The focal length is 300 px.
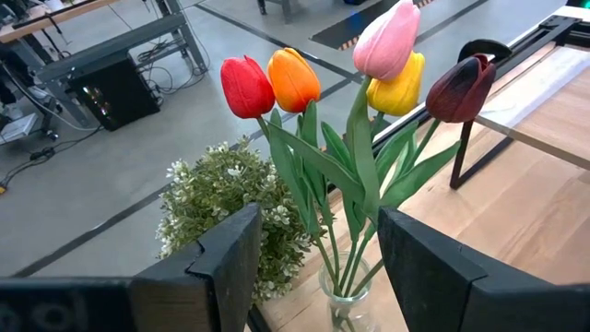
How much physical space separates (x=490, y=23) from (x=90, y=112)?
11.252 ft

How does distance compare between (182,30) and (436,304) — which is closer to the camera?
(436,304)

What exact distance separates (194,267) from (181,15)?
118.39 inches

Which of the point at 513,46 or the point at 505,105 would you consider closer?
the point at 505,105

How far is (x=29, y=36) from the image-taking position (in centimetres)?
226.1

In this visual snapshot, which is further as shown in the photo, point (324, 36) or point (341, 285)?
point (324, 36)

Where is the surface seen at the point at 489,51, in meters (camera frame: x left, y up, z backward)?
(-0.420, 0.257, -0.646)

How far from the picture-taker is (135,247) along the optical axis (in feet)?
5.24

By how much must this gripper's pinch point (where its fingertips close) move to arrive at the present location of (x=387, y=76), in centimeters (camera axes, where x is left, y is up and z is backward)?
(-4.4, 7.4, -6.8)

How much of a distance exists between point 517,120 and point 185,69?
3097 millimetres

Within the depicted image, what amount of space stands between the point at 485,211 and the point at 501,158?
11.5 centimetres

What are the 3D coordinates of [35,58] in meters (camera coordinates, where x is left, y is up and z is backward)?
(1.947, 0.819, -2.202)

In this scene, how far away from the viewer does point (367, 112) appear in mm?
201

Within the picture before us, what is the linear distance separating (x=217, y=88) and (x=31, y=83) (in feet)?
5.04

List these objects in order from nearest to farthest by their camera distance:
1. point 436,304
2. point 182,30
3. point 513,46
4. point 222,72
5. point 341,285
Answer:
point 436,304 < point 222,72 < point 341,285 < point 513,46 < point 182,30

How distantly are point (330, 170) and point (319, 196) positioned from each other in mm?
43

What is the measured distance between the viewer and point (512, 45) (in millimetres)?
653

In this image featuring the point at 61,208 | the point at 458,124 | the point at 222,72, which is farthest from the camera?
the point at 61,208

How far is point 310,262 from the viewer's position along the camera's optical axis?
1.403 feet

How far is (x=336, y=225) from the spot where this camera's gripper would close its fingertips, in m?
0.36

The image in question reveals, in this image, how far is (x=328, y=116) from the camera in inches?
79.99

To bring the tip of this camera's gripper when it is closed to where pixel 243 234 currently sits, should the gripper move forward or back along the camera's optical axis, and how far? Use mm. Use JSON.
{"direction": "back", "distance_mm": 29}

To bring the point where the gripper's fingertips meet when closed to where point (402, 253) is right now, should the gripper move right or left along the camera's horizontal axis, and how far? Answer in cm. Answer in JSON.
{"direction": "right", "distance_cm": 2.1}

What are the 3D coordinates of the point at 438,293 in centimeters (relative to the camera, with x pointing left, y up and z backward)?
(-3.3, -3.0, -7.0)

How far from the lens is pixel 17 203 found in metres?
2.07

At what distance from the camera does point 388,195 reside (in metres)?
0.24

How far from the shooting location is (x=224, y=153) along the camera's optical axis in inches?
11.79
